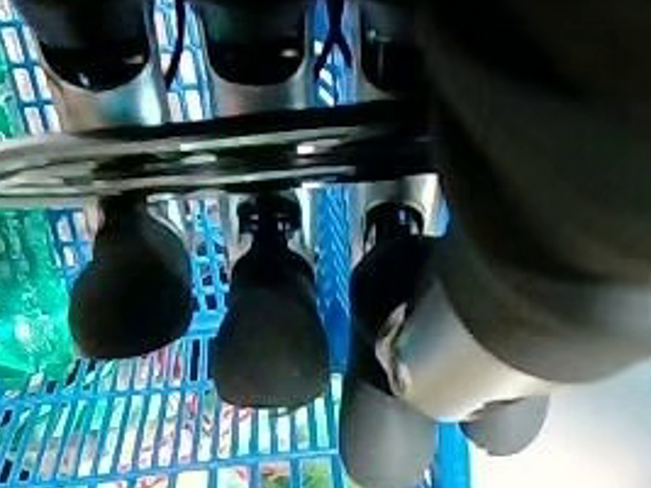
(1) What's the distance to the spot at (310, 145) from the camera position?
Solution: 120 mm
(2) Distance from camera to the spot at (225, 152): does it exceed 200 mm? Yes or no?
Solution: no
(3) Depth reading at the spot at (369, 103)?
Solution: 124 mm
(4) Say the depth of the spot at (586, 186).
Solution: 65 mm
